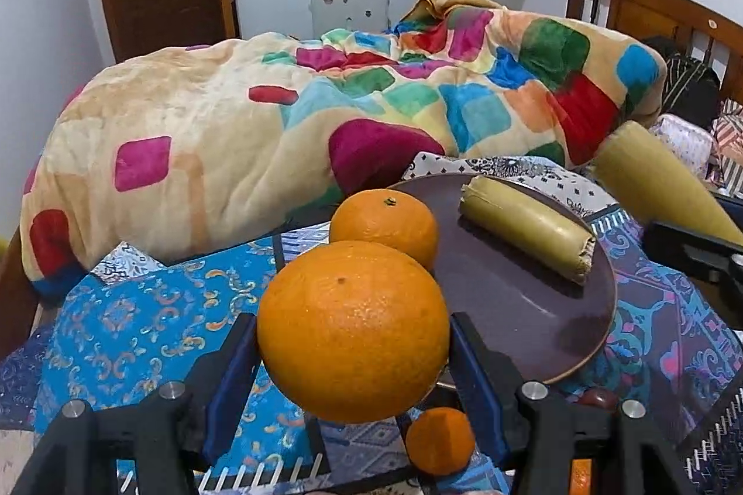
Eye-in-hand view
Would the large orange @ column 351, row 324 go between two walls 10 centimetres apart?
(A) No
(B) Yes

B

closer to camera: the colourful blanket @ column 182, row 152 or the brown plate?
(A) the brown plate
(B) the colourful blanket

A

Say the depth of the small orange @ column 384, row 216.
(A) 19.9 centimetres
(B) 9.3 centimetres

A

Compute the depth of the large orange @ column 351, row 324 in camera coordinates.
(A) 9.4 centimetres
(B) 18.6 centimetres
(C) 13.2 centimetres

A

